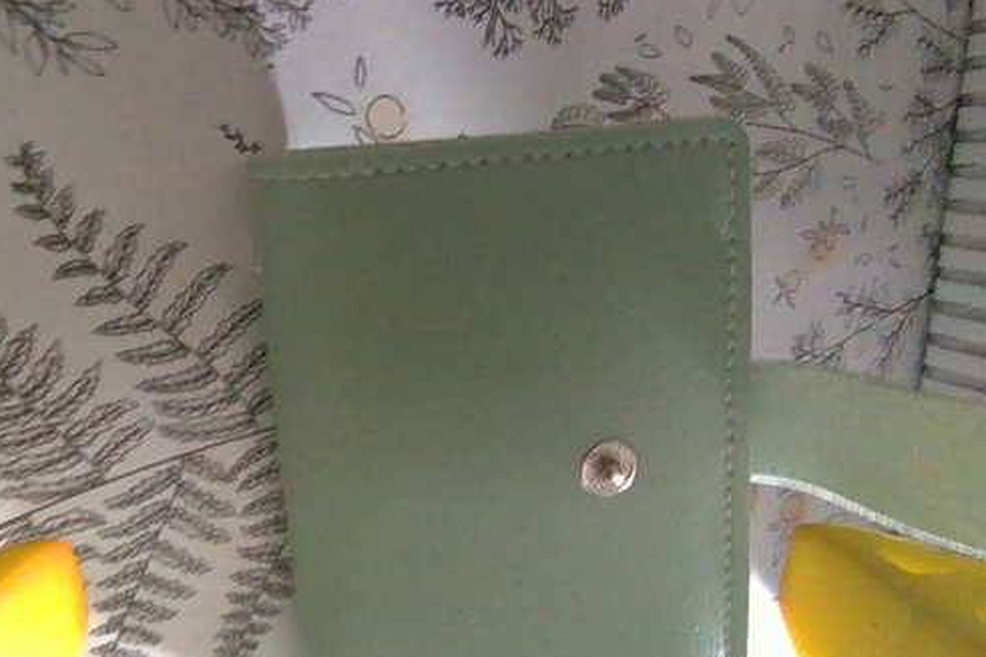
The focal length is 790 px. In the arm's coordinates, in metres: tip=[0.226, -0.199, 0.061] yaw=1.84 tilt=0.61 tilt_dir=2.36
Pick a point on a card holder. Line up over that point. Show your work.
Card holder: pixel (501, 439)
Spot straight below the gripper: (322, 481)
Error right in the image ≈ 0.024 m
Error up in the image ≈ 0.006 m
Image right, in the arm's axes = (cos(yaw), sin(yaw)) = (cos(1.84), sin(1.84)) = (-0.266, 0.964)
Image up, in the arm's axes = (-sin(yaw), cos(yaw)) = (-0.964, -0.266)
Move = error right · image right + error up · image up = 0.024 · (-0.266, 0.964) + 0.006 · (-0.964, -0.266) = (-0.012, 0.022) m
Target = tip + move = (0.226, -0.199) + (-0.012, 0.022) = (0.214, -0.177) m
Distance to move = √((-0.012)² + 0.022²) = 0.025 m
Already lined up (within 0.02 m)? 0.025 ≥ 0.02, so no
